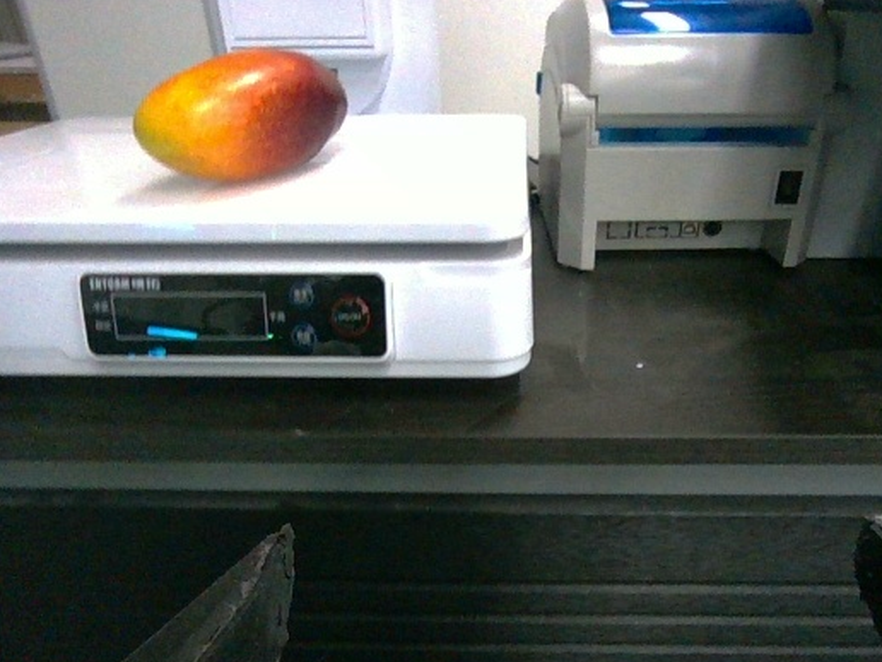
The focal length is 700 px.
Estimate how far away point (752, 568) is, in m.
0.34
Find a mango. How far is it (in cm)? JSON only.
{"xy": [245, 115], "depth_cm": 31.5}
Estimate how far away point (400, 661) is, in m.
0.37
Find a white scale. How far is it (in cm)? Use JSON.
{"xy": [378, 260], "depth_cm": 29.4}
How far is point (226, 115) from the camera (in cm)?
31.0
